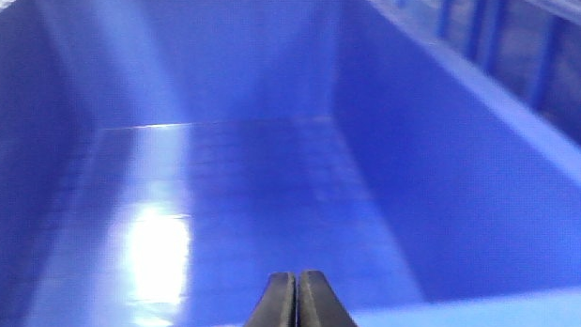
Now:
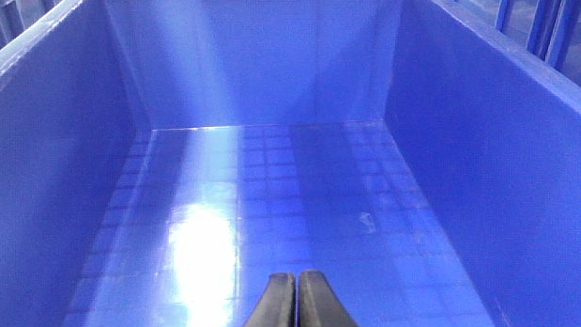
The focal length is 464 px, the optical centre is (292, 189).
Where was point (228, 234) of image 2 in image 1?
[176, 231]
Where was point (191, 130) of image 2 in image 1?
[137, 128]
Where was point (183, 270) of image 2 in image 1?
[128, 269]
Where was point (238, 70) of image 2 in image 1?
[183, 68]
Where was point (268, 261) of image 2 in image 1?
[215, 257]
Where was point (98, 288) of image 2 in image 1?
[39, 291]
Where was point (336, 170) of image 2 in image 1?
[283, 165]
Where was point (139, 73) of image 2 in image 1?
[80, 72]
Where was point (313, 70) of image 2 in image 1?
[259, 67]
